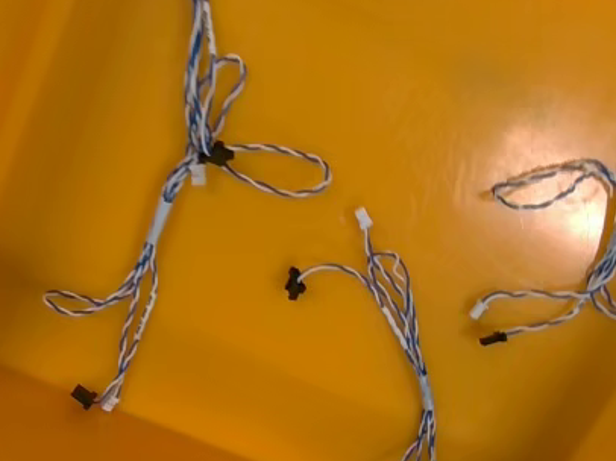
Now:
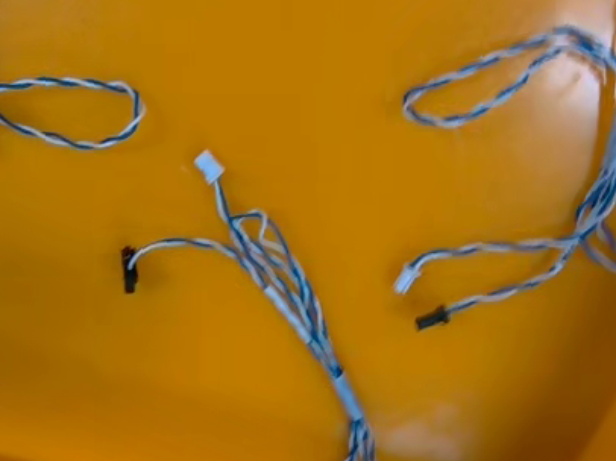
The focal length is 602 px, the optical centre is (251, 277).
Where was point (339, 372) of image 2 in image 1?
[424, 372]
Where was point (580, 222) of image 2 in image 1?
[590, 283]
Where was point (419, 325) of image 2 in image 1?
[482, 343]
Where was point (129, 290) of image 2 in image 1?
[293, 298]
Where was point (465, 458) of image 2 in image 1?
[496, 448]
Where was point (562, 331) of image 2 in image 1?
[571, 357]
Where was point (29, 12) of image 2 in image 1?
[265, 102]
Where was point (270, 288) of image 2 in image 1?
[386, 308]
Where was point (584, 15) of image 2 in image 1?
[605, 154]
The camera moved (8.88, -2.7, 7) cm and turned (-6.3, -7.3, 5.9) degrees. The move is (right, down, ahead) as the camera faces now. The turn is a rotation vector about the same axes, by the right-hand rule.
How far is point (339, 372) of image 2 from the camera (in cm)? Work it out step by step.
Match in image 1: (424, 372)
Lens distortion: small
Without the rotation = (424, 372) rotated by (6.3, 7.3, -5.9) degrees = (514, 285)
Disparity in x = 514 − 339 = 175 px
Pixels from centre = 514 − 251 = 263 px
Depth = (focal length × move right − pixels from centre × move ahead) ÷ disparity = (602 × 8.88 − 263 × 7) ÷ 175 = (5345.76 − 1841) ÷ 175 = 3504.76 ÷ 175 = 20.0 cm
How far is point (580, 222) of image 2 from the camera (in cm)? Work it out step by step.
Match in image 1: (590, 283)
Lens distortion: small
Without the rotation = (590, 283) rotated by (6.3, 7.3, -5.9) degrees = (698, 172)
Disparity in x = 698 − 580 = 118 px
Pixels from centre = 698 − 251 = 447 px
Depth = (focal length × move right − pixels from centre × move ahead) ÷ disparity = (602 × 8.88 − 447 × 7) ÷ 118 = (5345.76 − 3129) ÷ 118 = 2216.76 ÷ 118 = 18.8 cm
